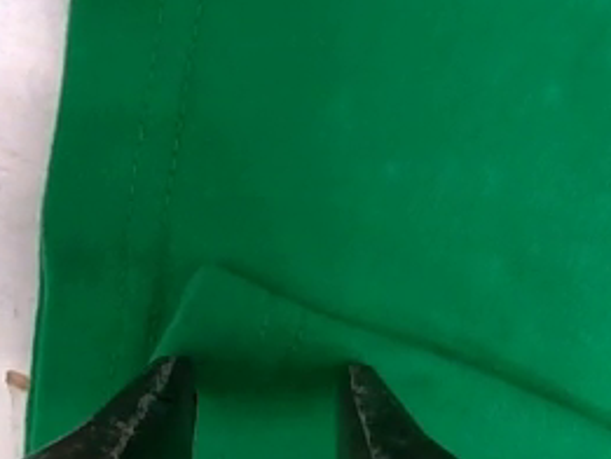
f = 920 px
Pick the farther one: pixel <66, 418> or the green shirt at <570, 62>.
pixel <66, 418>
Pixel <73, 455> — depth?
3.9 inches
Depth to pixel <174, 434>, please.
4.8 inches
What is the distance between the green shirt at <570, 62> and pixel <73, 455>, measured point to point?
3.6 inches
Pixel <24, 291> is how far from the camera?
6.5 inches
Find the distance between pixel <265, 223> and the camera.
6.1 inches
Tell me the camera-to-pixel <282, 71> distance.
5.8 inches
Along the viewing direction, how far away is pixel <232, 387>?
6.3 inches
